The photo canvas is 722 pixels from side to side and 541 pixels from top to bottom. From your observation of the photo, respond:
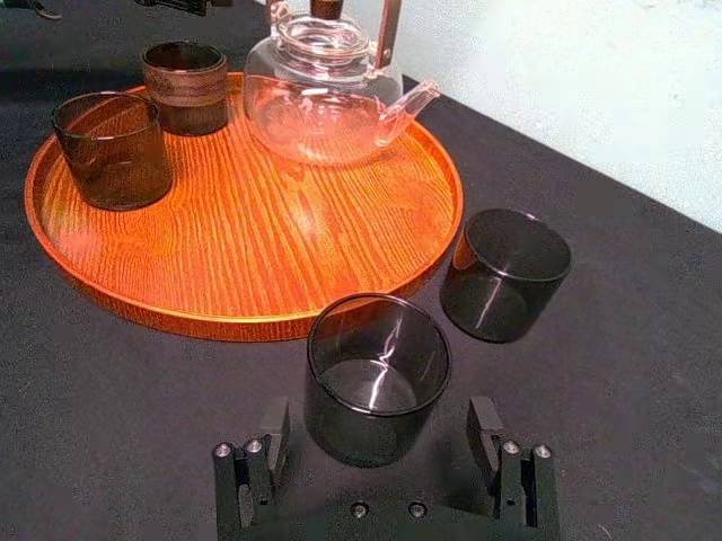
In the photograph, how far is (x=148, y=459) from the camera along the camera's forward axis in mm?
207

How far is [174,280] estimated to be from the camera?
0.919ft

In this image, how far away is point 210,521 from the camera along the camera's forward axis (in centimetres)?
19.2

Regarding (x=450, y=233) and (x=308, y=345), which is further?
(x=450, y=233)

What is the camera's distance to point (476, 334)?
0.280 meters

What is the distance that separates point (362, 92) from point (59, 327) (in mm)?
265

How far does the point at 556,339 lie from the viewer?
0.949 feet

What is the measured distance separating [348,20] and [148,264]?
0.249 metres

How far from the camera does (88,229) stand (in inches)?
11.85

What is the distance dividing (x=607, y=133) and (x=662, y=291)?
0.189 m

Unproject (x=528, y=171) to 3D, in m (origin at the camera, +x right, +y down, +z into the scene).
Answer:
(0.161, -0.103, 0.433)

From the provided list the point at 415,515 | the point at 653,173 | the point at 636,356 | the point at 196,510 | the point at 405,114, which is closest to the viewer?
the point at 415,515

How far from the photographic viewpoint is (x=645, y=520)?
21.5cm

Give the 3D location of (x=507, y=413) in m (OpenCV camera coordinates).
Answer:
(0.080, 0.076, 0.247)

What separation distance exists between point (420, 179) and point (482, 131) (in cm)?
13.8

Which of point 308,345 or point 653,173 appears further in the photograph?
point 653,173

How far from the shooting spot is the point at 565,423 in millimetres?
247

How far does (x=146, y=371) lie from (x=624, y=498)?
0.256m

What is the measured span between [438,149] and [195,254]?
239mm

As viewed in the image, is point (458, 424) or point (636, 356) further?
point (636, 356)

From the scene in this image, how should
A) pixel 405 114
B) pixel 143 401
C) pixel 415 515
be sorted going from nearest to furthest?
pixel 415 515 → pixel 143 401 → pixel 405 114

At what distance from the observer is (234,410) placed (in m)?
0.229

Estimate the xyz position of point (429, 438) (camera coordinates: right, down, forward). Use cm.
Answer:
(3.4, 8.5, 23.2)
